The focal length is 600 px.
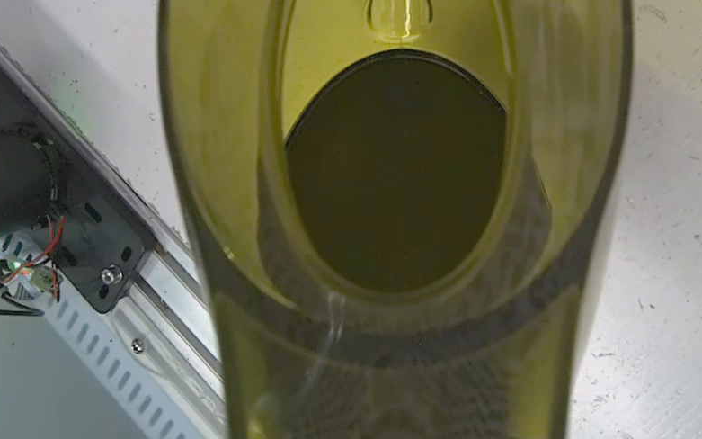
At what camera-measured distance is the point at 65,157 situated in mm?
384

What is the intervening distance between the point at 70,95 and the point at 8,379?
21.3 cm

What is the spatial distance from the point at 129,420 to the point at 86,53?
230 mm

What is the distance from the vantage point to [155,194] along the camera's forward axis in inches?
14.83

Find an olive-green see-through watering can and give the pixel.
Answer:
(388, 116)

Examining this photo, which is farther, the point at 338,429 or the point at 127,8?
the point at 127,8

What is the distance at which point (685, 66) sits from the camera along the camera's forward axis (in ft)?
0.85

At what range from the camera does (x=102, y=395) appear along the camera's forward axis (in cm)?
43.8

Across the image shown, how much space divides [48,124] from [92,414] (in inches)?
7.50

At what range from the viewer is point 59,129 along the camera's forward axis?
392 millimetres

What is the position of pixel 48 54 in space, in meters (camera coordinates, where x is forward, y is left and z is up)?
(0.379, 0.194, 0.100)

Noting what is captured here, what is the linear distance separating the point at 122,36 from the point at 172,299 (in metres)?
0.16

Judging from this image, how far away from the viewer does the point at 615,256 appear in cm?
29.4

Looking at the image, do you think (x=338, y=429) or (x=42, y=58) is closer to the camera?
(x=338, y=429)

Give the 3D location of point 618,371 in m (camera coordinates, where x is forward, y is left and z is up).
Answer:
(0.311, -0.132, -0.067)

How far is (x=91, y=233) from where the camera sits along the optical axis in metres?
0.39

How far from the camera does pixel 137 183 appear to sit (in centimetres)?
38.0
